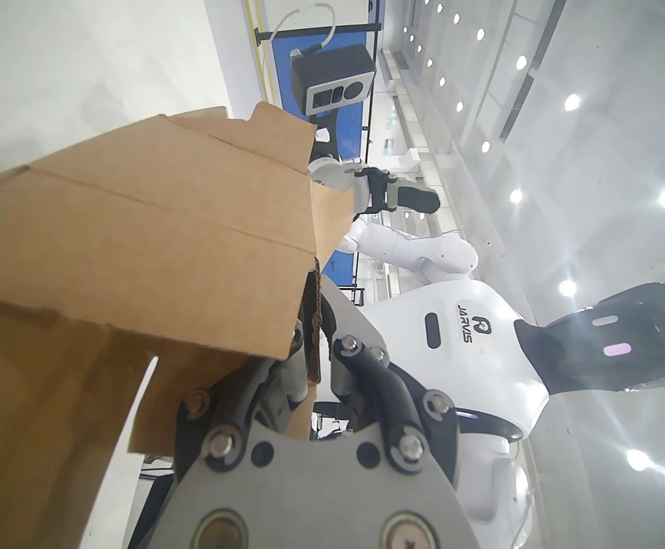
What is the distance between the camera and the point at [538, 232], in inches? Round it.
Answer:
Approximately 151 inches.
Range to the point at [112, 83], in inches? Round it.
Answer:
10 inches.
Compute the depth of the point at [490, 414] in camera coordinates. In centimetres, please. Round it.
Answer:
The point at [490, 414] sits about 37 centimetres away.
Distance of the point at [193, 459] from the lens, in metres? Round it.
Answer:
Maybe 0.06 metres.
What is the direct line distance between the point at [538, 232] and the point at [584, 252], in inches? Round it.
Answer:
Around 30 inches.
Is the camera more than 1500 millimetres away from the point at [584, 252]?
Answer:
yep
